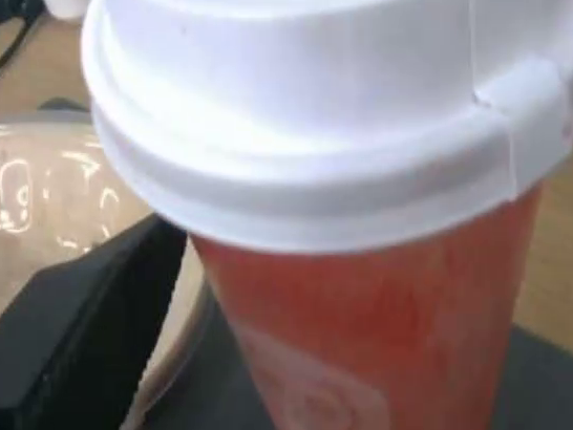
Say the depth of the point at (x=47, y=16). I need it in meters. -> ~0.543 m
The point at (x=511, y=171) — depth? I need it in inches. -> ~2.4 in
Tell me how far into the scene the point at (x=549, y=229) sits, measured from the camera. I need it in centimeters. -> ~27.6 cm
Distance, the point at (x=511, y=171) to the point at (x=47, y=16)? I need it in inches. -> ~22.4 in
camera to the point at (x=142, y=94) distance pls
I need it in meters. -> ~0.075 m
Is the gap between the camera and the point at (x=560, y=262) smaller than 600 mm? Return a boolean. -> True
